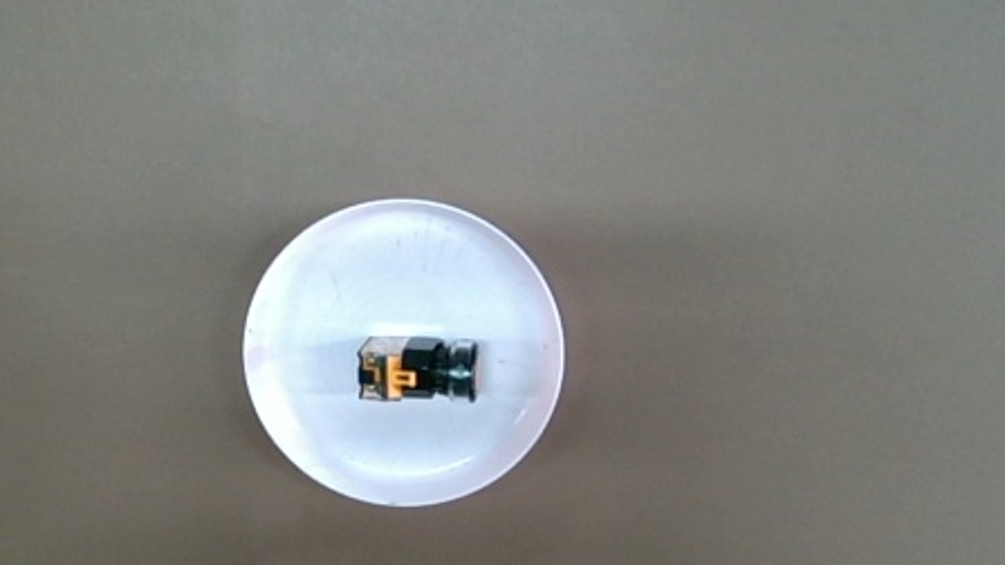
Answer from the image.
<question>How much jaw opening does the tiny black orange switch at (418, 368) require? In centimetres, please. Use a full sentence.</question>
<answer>The width of the tiny black orange switch at (418, 368) is 3.4 centimetres.</answer>
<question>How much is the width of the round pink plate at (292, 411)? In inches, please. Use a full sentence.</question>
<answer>The real-world width of the round pink plate at (292, 411) is close to 7.3 inches.</answer>
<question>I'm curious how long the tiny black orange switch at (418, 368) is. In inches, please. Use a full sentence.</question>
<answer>The longest side of the tiny black orange switch at (418, 368) is approximately 2.5 inches.</answer>
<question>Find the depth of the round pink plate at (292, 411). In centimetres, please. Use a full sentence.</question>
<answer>The round pink plate at (292, 411) has a depth from the camera of 52.8 centimetres.</answer>
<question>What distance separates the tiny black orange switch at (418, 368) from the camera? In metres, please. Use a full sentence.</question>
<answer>The distance from the camera to the tiny black orange switch at (418, 368) is 0.481 metres.</answer>
